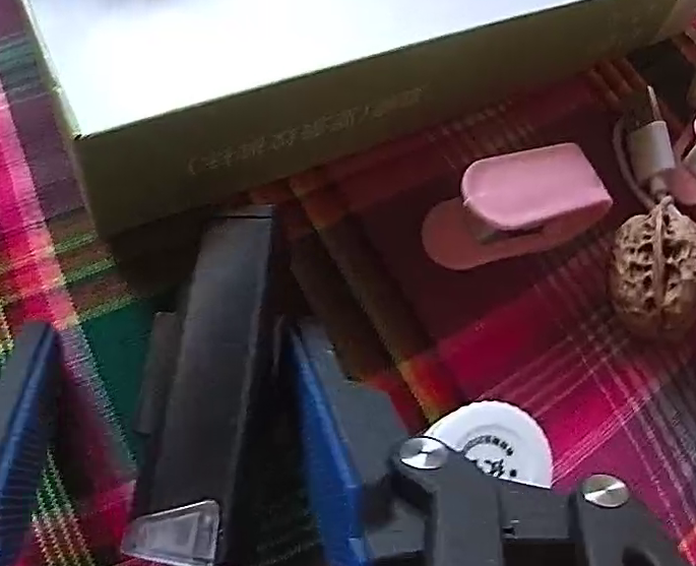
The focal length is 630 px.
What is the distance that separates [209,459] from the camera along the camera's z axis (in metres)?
0.097

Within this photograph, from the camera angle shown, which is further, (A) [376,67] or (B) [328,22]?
(B) [328,22]

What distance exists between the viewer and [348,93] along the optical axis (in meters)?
0.128

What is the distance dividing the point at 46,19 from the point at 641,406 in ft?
0.643

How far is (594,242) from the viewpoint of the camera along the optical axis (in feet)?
0.534

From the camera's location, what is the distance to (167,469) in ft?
0.315

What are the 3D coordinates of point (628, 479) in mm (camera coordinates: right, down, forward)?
(70, 48, 136)

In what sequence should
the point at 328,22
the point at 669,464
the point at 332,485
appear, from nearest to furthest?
1. the point at 332,485
2. the point at 669,464
3. the point at 328,22

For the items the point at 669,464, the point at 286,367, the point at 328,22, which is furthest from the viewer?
the point at 328,22

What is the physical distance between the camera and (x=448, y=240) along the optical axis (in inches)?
5.63

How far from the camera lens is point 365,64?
0.123 metres

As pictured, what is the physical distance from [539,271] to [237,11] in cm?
11.3

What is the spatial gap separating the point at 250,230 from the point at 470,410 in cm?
5.3

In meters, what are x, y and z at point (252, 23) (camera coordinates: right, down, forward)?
(-0.026, -0.075, 0.171)

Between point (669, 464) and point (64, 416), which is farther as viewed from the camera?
point (669, 464)

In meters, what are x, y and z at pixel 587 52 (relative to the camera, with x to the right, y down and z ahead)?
(0.079, -0.066, 0.178)

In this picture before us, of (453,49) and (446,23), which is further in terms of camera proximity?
(446,23)

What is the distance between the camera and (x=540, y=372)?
0.143m

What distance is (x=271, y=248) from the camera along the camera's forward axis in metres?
0.115

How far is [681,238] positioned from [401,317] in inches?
2.77

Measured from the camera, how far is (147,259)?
13.4 cm

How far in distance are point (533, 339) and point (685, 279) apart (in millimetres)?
39

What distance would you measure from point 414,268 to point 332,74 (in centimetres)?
5.0
